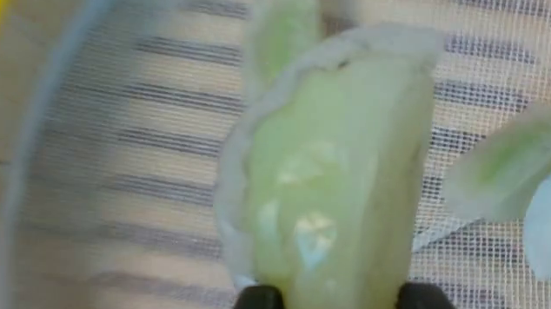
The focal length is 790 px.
I need to know: is the pale green dumpling at (330, 180) over 20 centimeters from the camera? (Y/N) -> N
Depth to pixel (13, 58), please. (Unit: cm) -> 21.2 centimeters
How far into the scene is pixel (159, 300), counting from the camera in cm? -> 22.0 centimeters
Give me the range from the camera to pixel (126, 132). (Unit: cm) -> 22.1 centimeters
How far does pixel (13, 58) sit from the pale green dumpling at (330, 180) in cm? -> 13.5 centimeters
dist pixel (30, 232) to pixel (126, 132) in cm? -> 3.8 centimeters
Compute the depth of pixel (166, 85) in camera coordinates. (Unit: cm) -> 22.1 centimeters
How far into the scene is pixel (30, 232), counting from the camera in cm? -> 22.2 centimeters
